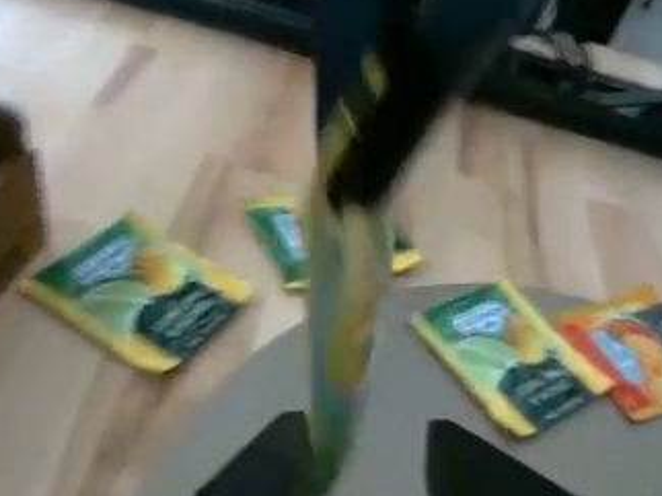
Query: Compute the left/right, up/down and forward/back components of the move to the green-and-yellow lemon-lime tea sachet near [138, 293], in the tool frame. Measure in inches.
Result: left 3.4, down 1.1, forward 7.0
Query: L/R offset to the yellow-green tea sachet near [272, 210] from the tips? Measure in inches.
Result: left 1.3
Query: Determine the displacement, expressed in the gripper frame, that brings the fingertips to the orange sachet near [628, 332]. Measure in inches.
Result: right 5.8, down 2.4, forward 8.7
